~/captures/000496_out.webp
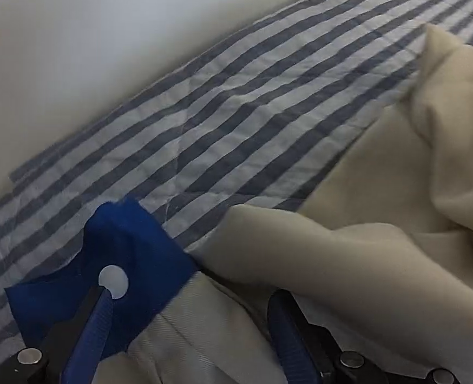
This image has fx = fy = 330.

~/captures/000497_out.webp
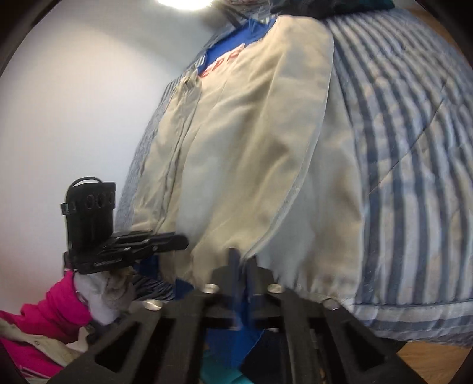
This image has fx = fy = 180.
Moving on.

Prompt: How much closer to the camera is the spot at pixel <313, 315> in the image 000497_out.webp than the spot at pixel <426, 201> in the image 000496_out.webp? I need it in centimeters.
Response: 7.4 centimetres

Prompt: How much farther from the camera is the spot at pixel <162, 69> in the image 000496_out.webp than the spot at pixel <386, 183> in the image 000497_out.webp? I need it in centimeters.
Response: 11.4 centimetres

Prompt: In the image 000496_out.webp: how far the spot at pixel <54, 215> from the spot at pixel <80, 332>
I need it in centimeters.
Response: 12.7 centimetres

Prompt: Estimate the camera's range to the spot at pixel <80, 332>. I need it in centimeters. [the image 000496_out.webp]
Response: 7.8 centimetres

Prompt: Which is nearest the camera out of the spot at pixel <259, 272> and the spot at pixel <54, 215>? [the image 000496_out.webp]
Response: the spot at pixel <259, 272>

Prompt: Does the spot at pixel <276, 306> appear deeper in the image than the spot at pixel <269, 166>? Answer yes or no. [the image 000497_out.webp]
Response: no

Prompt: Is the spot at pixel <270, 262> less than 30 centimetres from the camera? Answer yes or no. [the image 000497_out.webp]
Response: yes

